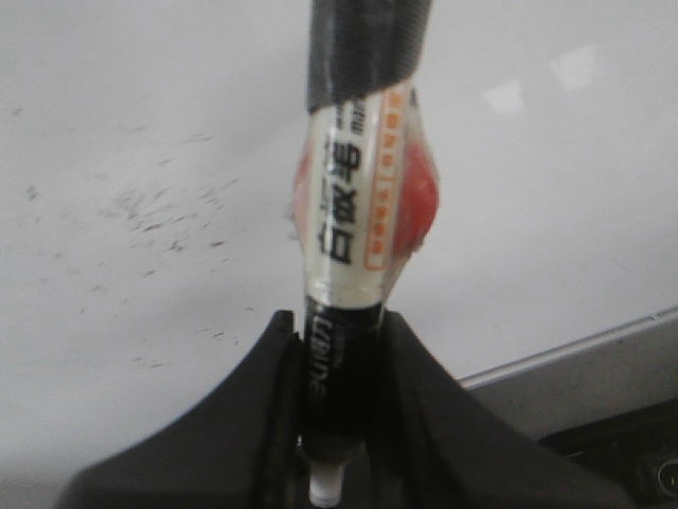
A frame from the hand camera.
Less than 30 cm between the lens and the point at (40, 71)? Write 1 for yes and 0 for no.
1
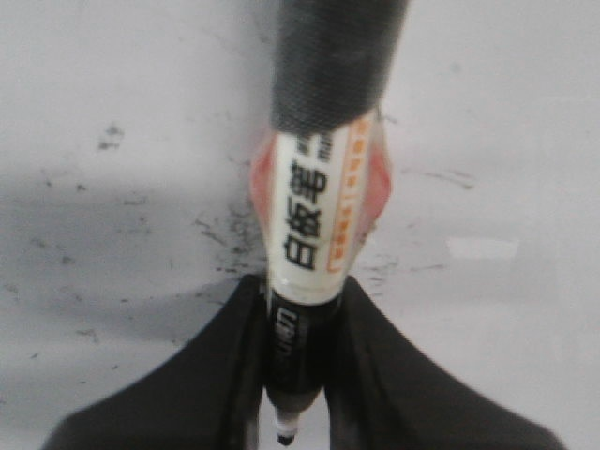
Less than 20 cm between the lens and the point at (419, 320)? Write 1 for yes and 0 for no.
1
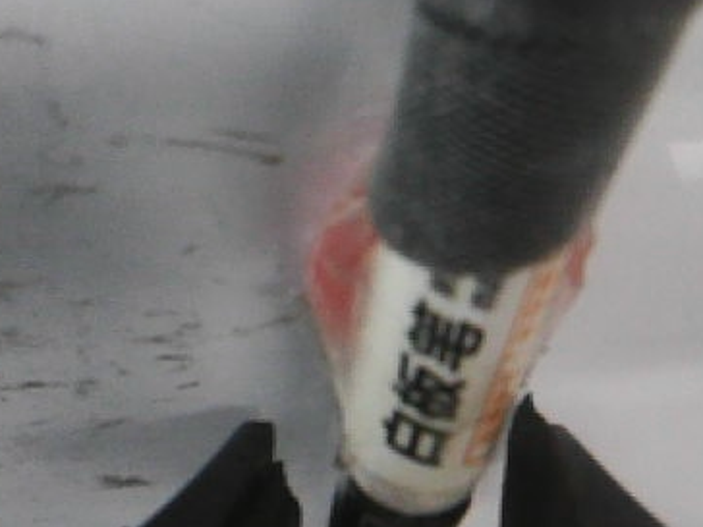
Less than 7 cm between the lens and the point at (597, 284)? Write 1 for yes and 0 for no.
0
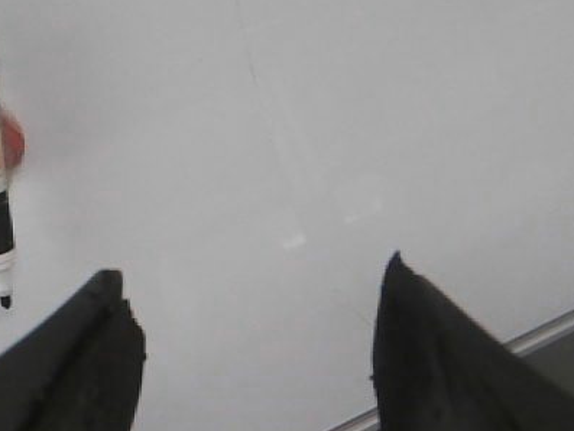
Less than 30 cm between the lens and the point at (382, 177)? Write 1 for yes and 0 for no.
0
